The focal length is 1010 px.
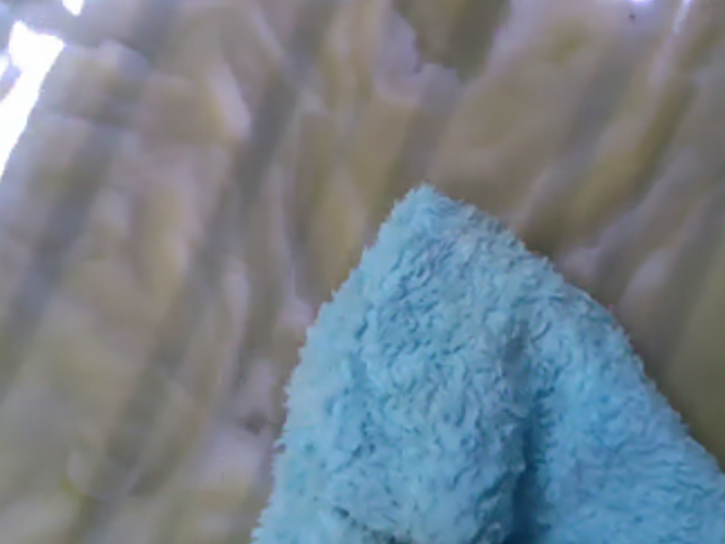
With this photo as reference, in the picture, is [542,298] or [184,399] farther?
[184,399]

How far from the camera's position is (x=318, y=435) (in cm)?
18.8

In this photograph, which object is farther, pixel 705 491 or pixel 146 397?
pixel 146 397

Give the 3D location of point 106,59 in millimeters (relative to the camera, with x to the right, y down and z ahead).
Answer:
(-63, -53, 263)

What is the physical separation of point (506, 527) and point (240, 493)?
0.372 ft

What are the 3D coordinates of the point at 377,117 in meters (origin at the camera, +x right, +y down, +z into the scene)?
(0.004, -0.040, 0.267)

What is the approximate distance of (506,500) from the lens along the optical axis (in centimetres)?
17.4

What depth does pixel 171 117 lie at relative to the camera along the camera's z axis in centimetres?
26.5

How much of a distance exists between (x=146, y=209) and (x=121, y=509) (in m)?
0.08

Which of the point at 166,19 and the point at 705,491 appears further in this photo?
the point at 166,19

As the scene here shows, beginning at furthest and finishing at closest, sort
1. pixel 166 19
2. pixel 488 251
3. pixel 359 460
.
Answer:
pixel 166 19 → pixel 488 251 → pixel 359 460

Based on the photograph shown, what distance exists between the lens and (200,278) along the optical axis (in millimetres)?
267

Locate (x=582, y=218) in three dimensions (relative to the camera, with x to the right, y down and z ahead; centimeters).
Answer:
(6.0, -1.5, 27.0)

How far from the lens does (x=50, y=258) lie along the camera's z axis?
266mm

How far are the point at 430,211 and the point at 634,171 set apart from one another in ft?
0.29

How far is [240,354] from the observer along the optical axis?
0.882 feet

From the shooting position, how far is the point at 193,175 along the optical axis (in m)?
0.27

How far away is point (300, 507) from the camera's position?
7.23 inches

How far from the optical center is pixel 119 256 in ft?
0.87

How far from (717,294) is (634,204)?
0.04 meters

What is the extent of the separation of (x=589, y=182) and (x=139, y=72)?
12.0 centimetres

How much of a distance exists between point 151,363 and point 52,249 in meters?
0.04

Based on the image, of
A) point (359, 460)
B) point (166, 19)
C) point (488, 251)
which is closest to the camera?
point (359, 460)
